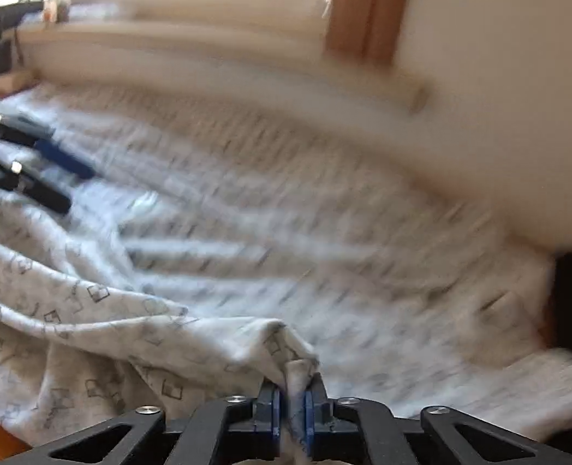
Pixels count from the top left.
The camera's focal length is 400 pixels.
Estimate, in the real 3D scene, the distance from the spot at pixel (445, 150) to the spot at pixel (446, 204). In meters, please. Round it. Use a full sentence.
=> distance from the spot at pixel (445, 150) to the spot at pixel (446, 204) is roughly 0.06 metres
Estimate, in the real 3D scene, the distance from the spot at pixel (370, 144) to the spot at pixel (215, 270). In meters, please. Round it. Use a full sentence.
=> distance from the spot at pixel (370, 144) to the spot at pixel (215, 270) is roughly 0.23 metres
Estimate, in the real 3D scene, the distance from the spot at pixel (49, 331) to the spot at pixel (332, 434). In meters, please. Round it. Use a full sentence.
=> distance from the spot at pixel (49, 331) to the spot at pixel (332, 434) is roughly 0.13 metres
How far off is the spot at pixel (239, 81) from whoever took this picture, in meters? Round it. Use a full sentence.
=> Relative to the camera, the spot at pixel (239, 81) sits at a depth of 0.46 metres.
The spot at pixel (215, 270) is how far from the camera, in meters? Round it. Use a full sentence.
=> From the viewpoint of this photo, the spot at pixel (215, 270) is 0.28 metres away.
